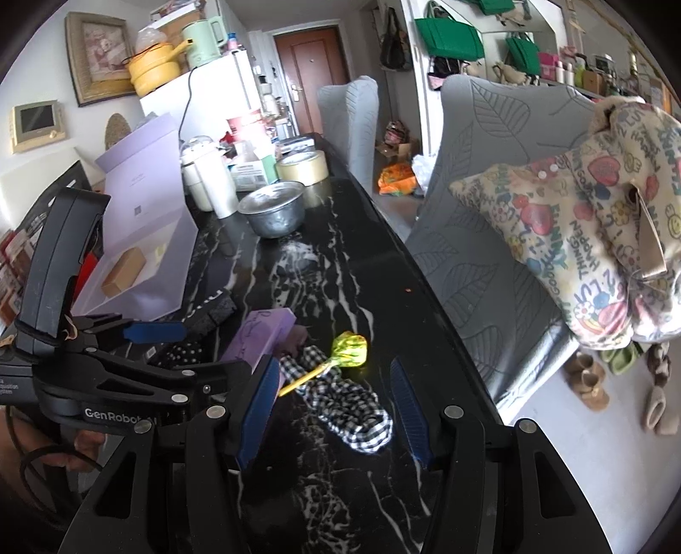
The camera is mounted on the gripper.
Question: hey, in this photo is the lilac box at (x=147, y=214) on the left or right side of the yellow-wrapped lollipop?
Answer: left

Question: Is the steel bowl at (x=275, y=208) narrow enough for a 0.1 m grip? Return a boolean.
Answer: true

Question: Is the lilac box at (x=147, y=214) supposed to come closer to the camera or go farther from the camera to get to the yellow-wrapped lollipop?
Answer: closer

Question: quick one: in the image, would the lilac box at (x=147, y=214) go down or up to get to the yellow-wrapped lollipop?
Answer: down

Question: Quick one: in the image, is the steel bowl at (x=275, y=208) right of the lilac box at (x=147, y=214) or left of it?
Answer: right

